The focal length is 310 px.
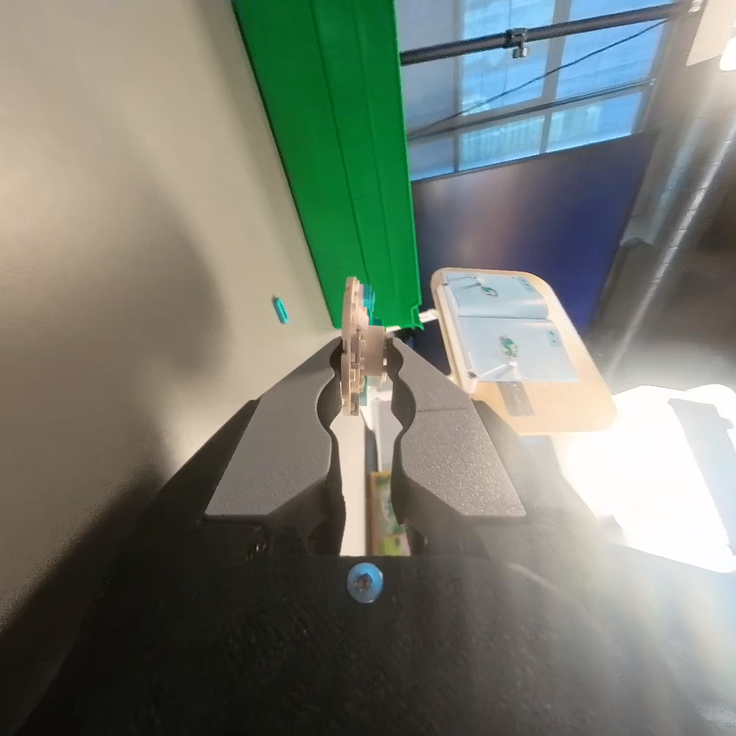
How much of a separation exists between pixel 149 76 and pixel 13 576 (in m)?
0.157

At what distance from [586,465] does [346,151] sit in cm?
70.1

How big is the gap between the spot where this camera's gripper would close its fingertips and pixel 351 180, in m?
0.179

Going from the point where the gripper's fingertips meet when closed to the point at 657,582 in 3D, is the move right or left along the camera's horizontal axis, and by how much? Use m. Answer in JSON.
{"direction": "right", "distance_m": 1.042}

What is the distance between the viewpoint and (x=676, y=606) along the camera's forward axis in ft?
7.555

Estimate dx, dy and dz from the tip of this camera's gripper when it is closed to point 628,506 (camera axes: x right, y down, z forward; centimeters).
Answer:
(46.8, 26.2, 40.1)

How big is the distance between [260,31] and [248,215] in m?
0.139

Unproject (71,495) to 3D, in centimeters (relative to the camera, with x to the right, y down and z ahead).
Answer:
(-6.6, 2.8, 6.9)

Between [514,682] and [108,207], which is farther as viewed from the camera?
[108,207]

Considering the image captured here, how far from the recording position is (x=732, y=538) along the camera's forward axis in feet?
1.106

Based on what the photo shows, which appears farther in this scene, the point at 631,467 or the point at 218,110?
the point at 631,467

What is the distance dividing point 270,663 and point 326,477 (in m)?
0.033

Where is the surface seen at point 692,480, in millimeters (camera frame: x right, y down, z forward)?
(384, 132, 365)

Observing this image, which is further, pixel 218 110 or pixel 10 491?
pixel 218 110

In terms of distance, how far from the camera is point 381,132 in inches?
9.24

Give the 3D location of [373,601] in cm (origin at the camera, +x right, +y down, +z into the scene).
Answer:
(0.1, 3.7, 4.9)

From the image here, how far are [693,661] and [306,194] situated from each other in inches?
175.94

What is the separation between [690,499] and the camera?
37.1 centimetres

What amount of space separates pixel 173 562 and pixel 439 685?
4.8cm

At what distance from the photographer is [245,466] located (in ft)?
0.244

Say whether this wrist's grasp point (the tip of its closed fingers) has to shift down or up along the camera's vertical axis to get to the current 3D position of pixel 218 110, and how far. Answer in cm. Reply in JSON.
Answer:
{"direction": "up", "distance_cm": 12.2}

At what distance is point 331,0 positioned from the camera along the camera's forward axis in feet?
0.637

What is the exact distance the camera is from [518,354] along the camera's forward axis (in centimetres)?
48.4

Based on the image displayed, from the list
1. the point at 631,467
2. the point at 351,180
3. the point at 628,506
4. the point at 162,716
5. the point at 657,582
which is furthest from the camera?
the point at 657,582

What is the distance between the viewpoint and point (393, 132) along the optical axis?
0.234m

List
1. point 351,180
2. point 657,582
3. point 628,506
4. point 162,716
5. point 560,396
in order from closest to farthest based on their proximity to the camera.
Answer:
point 162,716 → point 351,180 → point 560,396 → point 628,506 → point 657,582

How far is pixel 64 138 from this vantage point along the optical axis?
0.258ft
